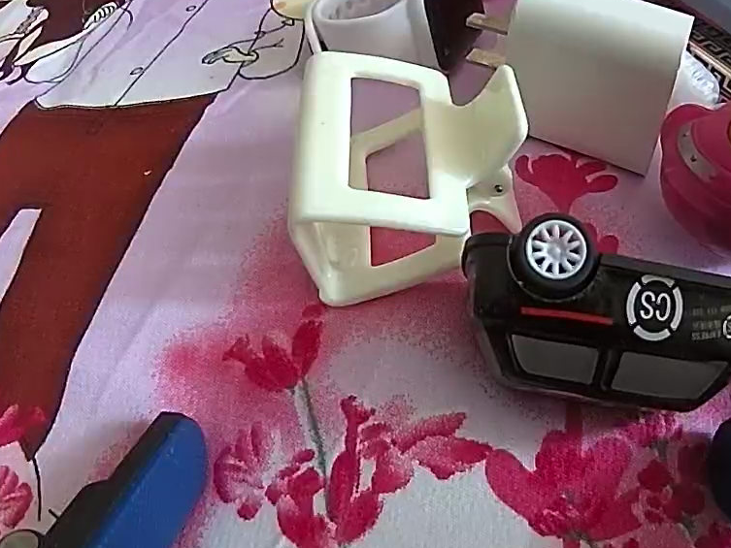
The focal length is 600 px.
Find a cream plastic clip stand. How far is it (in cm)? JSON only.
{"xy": [470, 141], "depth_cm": 12.3}
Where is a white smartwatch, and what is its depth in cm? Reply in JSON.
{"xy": [411, 5], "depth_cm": 15.4}
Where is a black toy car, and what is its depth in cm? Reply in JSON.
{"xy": [573, 320], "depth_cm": 9.3}
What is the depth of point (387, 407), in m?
0.110
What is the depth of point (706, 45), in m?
0.170
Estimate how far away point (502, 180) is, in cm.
12.8
